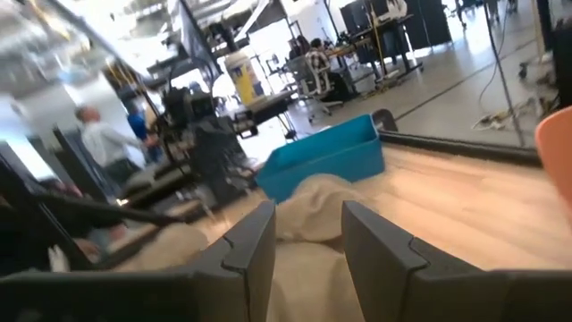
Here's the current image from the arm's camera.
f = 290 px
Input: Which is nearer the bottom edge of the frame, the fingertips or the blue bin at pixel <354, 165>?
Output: The fingertips are nearer the bottom of the frame than the blue bin at pixel <354, 165>.
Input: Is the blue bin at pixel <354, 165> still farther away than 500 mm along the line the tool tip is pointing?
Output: Nope.
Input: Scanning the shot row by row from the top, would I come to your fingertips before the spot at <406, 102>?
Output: Nope.
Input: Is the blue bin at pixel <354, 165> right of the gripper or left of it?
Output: Right for the blue bin at pixel <354, 165>.
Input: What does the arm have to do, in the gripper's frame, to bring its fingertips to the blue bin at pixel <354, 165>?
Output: The gripper should go 117 mm to the right, 134 mm down and 399 mm forward.
